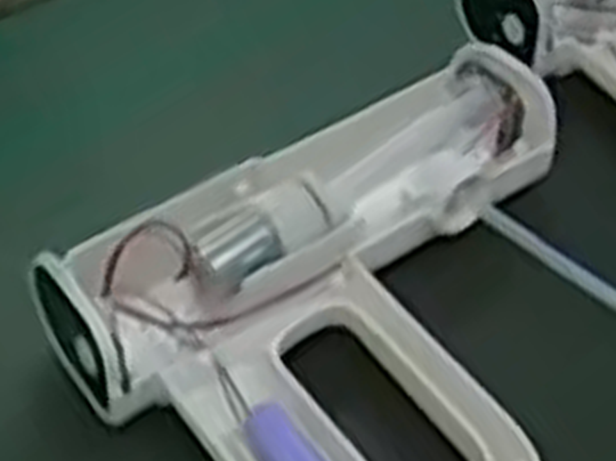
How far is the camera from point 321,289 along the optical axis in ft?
1.622

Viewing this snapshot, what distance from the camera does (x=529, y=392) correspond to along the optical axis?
1.639ft

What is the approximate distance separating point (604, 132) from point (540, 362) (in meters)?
0.138

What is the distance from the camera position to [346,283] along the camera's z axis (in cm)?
49.3

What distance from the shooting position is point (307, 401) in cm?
44.8

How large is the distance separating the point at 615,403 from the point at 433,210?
99 millimetres

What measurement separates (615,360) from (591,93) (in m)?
0.154

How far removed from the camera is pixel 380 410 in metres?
0.475

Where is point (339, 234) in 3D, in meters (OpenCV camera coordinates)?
(0.012, 0.001, 0.514)

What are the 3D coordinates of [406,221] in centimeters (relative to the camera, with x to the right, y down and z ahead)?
(3.7, -0.3, 51.9)

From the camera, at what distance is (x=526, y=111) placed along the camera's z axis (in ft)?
1.824

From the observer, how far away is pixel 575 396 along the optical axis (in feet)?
1.617

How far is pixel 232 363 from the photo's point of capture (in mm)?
480

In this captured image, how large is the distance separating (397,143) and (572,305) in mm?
98

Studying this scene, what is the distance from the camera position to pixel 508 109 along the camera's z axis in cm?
55.8

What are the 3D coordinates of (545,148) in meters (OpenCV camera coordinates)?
(0.097, -0.033, 0.556)

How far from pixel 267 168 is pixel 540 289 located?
4.50 inches

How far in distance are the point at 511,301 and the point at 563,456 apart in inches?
2.42
